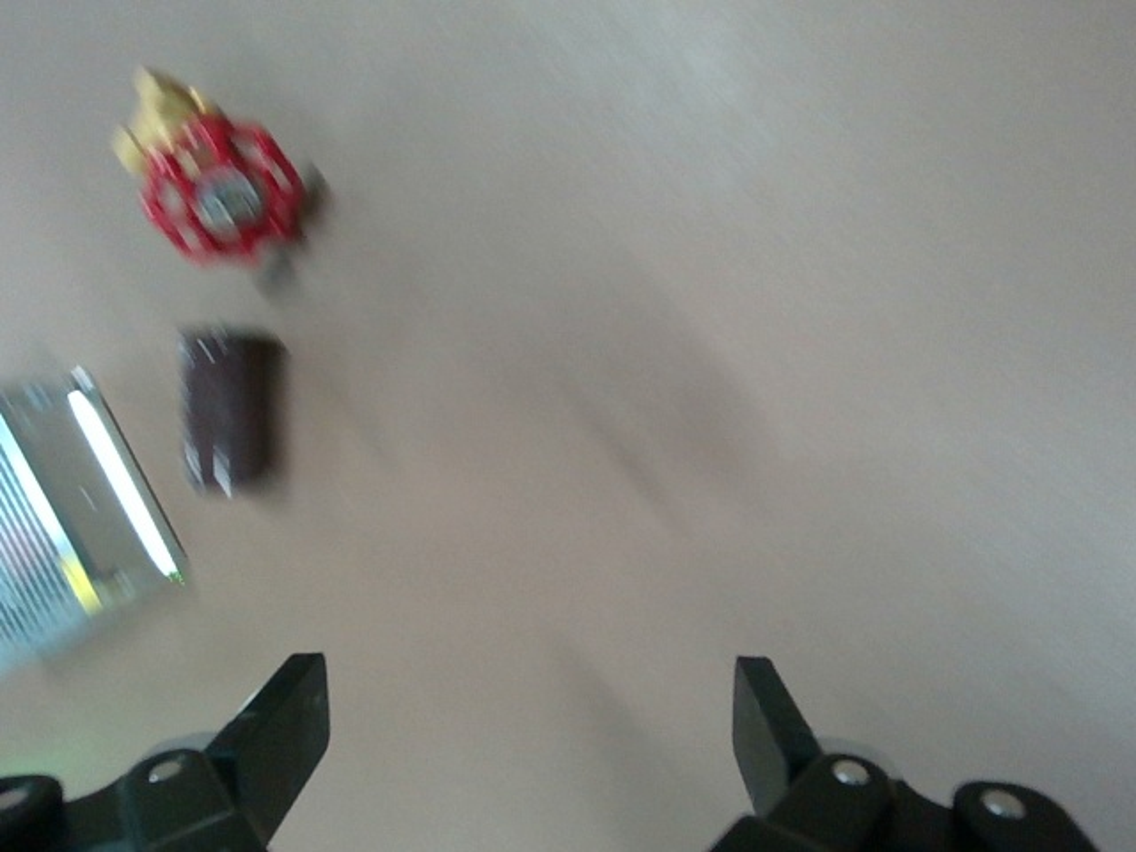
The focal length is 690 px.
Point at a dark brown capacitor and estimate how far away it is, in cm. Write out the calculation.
Position in the image: (233, 414)
Edge pixels: (230, 331), (230, 496)
Size in the image = 496 - 331 = 165 px
Physical size ≈ 6.4 cm
Distance from the camera = focal length × physical size / size in the image = 690 × 6.4 / 165 = 26.8 cm
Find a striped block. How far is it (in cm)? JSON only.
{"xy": [71, 515], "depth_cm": 28.1}
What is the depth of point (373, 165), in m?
0.246
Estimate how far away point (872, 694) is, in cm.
21.6
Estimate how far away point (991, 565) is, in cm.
19.9
